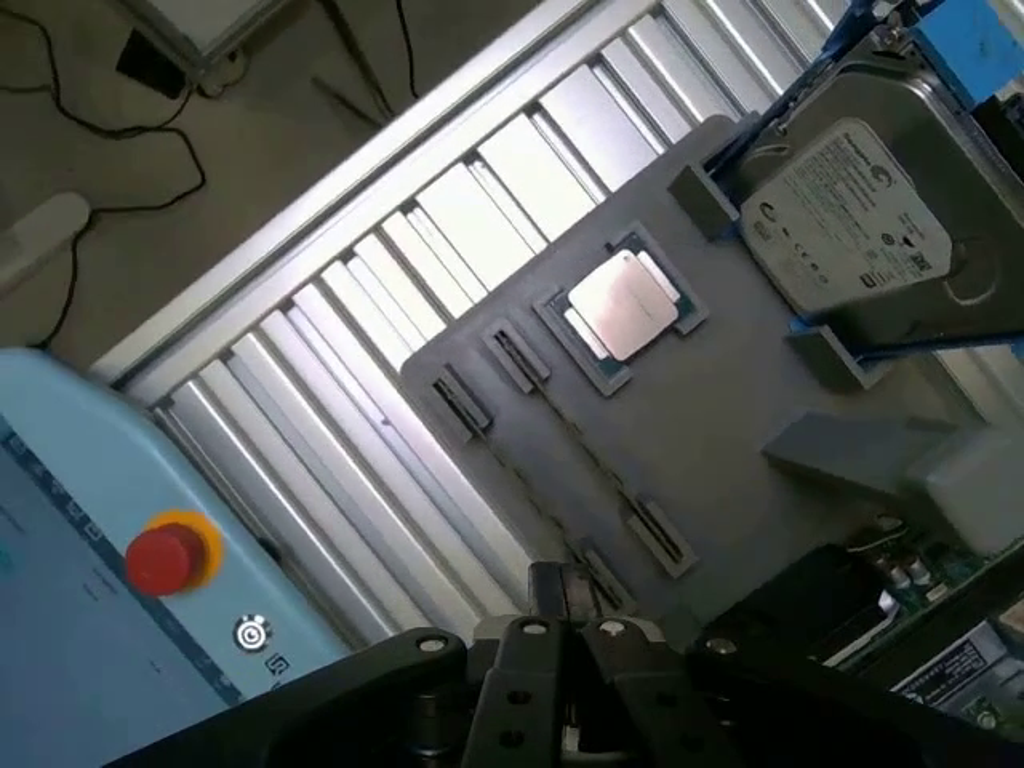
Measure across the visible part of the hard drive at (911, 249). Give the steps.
Real size ≈ 10.0 cm
Opposite edges: (797, 104), (983, 339)
Size in the image = √((983 − 797)² + (339 − 104)²) = 300 px
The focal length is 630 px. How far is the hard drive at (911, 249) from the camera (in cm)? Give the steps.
Depth = focal length × real size / size in the image = 630 × 10.0 / 300 = 21.0 cm
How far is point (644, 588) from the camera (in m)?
0.310
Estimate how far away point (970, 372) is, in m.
0.318
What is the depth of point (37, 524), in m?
0.287
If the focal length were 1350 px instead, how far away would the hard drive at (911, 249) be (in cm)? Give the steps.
Depth = focal length × real size / size in the image = 1350 × 10.0 / 300 = 45.0 cm
